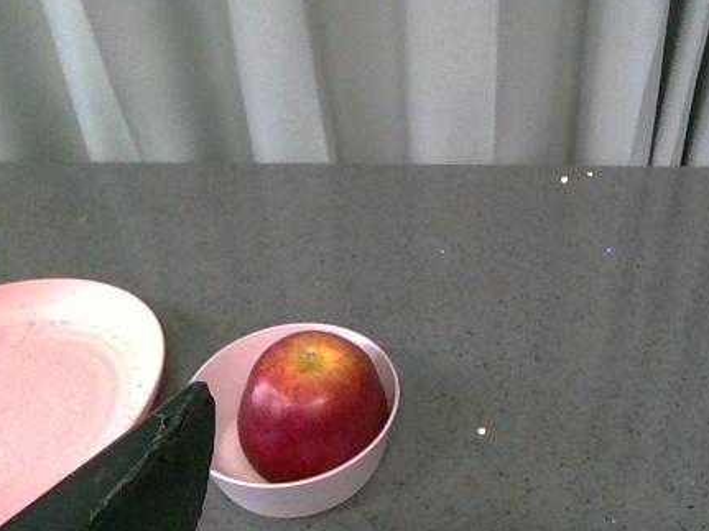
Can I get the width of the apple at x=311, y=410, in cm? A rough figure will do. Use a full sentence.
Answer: In reality, the apple at x=311, y=410 is 8 cm wide.
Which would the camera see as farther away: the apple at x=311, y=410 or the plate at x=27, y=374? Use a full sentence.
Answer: In terms of distance to the camera, between the apple at x=311, y=410 and the plate at x=27, y=374 the larger belongs to the plate.
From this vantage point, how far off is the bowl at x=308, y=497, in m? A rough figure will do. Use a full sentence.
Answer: The bowl at x=308, y=497 appears at a camera distance of 0.34 m.
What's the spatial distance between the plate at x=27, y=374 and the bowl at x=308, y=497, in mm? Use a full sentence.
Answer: The distance of the plate at x=27, y=374 from the bowl at x=308, y=497 is about 245 mm.
